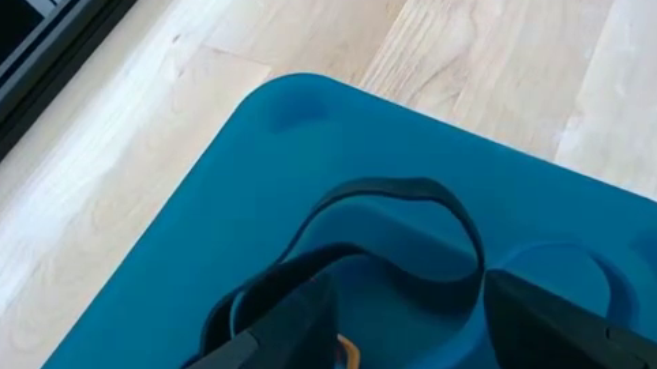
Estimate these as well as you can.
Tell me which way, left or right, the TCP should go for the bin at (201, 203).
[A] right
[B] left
B
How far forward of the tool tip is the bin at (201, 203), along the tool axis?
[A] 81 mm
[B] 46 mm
A
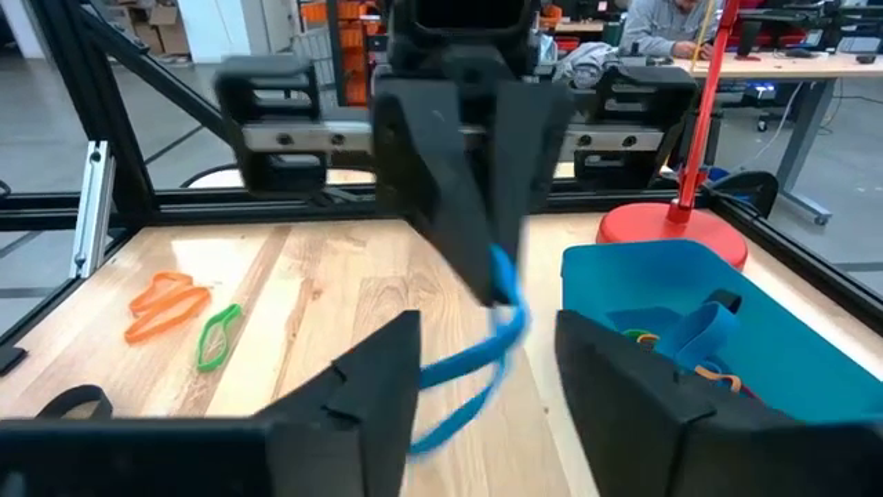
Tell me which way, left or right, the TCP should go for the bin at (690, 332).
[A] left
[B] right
B
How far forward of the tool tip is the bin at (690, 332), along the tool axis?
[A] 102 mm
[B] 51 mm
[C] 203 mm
C
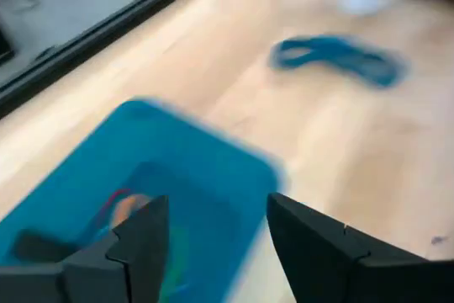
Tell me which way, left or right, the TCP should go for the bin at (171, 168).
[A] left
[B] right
A
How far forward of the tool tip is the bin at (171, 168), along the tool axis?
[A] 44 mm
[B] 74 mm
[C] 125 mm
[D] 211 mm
C
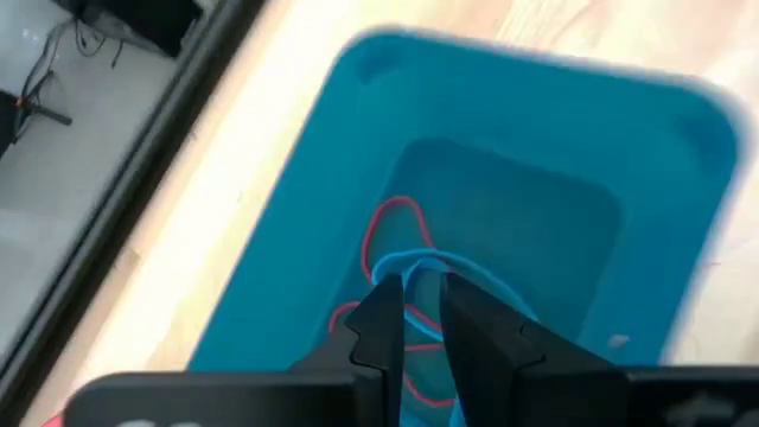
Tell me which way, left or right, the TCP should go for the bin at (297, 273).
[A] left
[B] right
A
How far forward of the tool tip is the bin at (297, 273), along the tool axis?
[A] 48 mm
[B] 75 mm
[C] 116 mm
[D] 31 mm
A
